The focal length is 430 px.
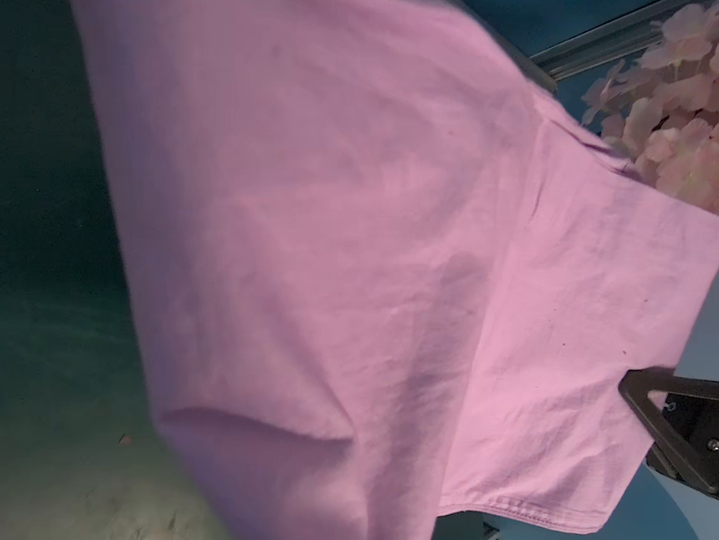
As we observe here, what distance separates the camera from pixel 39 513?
29.1 centimetres

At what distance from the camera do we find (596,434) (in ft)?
0.90

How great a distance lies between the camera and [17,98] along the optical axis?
0.30 m

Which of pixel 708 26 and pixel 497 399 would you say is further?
pixel 708 26

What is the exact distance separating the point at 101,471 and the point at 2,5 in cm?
31.3

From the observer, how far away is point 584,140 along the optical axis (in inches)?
9.12

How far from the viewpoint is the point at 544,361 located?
0.25 metres

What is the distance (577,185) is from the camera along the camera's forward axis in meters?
0.23

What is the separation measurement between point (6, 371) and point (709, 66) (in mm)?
573

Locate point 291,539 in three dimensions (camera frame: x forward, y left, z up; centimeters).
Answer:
(8.1, 1.3, -4.9)

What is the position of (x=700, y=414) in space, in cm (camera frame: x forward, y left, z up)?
(26.9, -21.4, -8.5)

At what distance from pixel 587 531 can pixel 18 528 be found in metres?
0.38

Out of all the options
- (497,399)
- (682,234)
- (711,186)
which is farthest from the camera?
(711,186)

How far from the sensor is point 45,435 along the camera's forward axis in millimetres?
296

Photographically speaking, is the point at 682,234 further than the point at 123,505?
No

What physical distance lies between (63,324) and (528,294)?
12.41 inches

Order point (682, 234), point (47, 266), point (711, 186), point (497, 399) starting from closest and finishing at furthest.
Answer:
point (497, 399), point (682, 234), point (47, 266), point (711, 186)

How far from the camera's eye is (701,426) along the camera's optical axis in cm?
26.5

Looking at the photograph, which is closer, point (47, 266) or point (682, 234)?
point (682, 234)

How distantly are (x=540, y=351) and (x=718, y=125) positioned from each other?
0.847ft

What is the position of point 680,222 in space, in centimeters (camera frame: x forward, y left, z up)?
(26.5, -19.3, 2.6)

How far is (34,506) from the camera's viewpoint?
0.29 m

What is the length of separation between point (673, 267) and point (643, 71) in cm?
23.4
